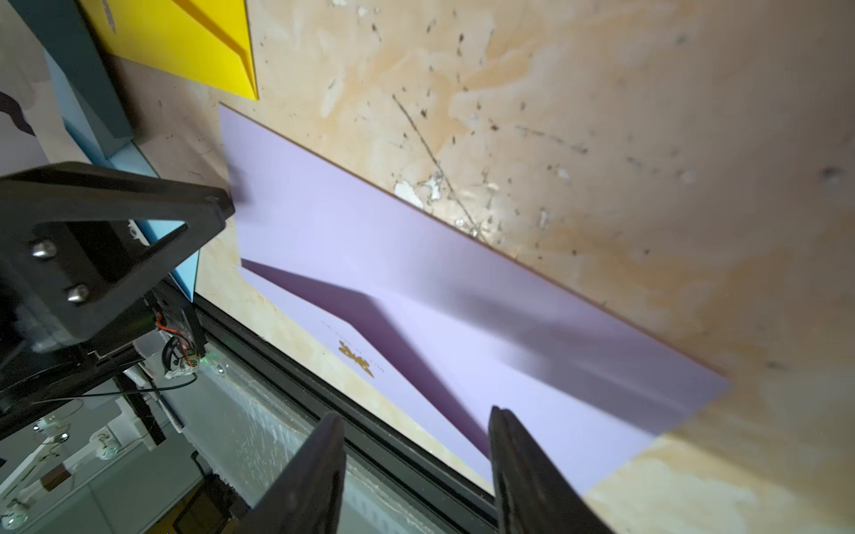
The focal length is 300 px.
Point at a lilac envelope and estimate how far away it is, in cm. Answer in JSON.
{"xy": [485, 336], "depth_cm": 11.6}
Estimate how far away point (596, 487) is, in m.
0.115
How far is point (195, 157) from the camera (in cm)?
18.8
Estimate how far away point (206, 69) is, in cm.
14.4
